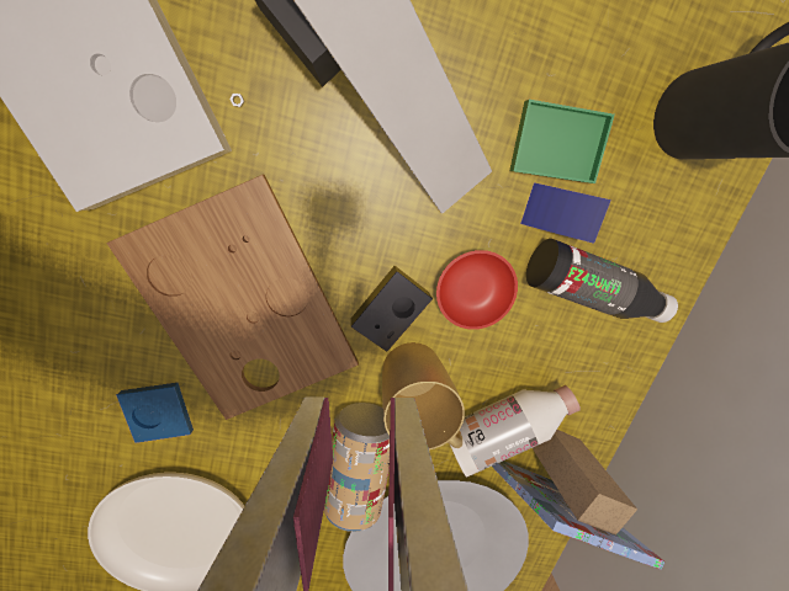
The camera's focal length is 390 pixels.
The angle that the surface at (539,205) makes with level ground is 31°.
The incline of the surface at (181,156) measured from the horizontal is 0°.
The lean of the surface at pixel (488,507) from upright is 67°.
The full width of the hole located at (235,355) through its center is 11mm.
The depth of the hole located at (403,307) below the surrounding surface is 18mm.
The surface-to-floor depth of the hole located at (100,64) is 6mm.
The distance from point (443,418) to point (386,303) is 128mm.
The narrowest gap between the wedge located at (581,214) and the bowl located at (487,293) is 42mm.
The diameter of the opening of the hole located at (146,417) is 29mm.
